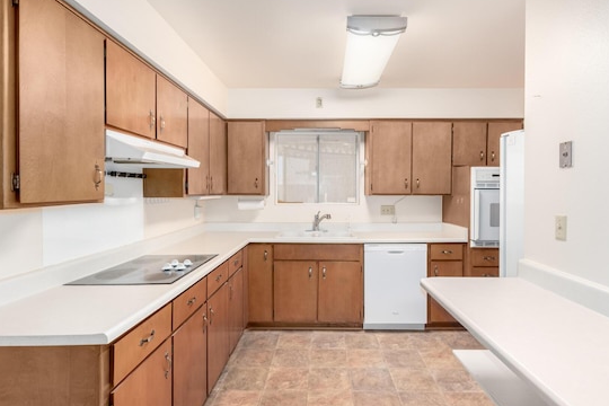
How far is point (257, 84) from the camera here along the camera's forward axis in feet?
12.7

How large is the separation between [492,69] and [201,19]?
256 cm

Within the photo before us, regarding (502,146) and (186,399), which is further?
(502,146)

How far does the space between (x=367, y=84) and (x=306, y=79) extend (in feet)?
2.33

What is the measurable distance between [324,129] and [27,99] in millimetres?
3030

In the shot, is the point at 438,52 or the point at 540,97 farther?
the point at 438,52

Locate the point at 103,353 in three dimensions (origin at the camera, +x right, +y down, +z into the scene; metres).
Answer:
(-0.69, 0.52, 1.29)

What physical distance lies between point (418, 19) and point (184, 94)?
1.77m

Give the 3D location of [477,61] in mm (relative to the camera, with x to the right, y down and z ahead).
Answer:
(1506, -1228, 3130)

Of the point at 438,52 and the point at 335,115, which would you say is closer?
the point at 438,52

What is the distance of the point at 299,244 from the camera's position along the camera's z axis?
372 cm

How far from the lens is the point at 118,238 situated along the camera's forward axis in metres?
2.52

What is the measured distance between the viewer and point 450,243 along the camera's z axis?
3638mm

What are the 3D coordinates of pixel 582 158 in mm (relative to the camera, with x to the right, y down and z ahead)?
(1179, -189, 1508)

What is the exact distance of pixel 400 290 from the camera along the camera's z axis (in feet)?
12.0

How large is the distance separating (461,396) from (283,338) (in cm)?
166

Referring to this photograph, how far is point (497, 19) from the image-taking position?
2.35 meters

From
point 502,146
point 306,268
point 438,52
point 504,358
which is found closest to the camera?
point 504,358

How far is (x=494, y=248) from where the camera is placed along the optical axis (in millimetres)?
3489

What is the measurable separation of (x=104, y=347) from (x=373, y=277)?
2.77 metres

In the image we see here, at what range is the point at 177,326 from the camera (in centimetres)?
190

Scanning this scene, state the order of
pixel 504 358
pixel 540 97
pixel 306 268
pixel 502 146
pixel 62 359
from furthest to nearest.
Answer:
pixel 306 268, pixel 502 146, pixel 540 97, pixel 62 359, pixel 504 358

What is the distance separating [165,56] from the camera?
243 centimetres
